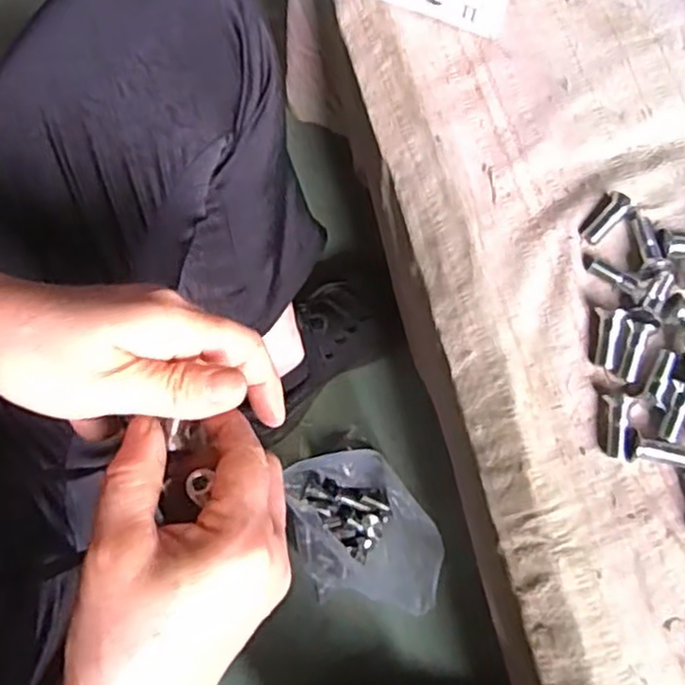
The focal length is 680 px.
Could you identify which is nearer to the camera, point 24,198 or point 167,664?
point 167,664

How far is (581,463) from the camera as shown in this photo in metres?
0.390

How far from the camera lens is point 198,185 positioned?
0.414 meters

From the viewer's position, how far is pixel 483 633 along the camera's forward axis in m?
0.658

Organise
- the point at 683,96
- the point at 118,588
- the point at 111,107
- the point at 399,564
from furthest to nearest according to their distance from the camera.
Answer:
the point at 399,564, the point at 683,96, the point at 111,107, the point at 118,588

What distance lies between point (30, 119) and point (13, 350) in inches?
7.56

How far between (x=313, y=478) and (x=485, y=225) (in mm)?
341

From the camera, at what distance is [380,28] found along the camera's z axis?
444 mm

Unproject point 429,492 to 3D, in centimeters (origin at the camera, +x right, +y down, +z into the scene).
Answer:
(8.6, 14.3, 68.2)

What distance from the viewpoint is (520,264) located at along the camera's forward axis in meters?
0.409

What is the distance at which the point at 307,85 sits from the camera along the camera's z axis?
2.205ft

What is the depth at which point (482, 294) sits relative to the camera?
0.405 meters

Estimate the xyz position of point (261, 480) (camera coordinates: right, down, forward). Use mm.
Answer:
(-30, 51, 268)

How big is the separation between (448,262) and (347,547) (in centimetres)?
34.0

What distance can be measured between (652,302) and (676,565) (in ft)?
0.473

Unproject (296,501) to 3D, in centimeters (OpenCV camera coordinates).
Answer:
(-4.1, 14.6, 66.6)

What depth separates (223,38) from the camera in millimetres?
379

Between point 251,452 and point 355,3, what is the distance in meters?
0.337

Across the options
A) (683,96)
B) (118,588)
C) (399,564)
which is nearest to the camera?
(118,588)

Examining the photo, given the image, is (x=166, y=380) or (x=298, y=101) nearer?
(x=166, y=380)

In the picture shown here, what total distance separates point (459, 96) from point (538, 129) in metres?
0.057

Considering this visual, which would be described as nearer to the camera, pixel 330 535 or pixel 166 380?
pixel 166 380

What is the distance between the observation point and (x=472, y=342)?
0.408 meters
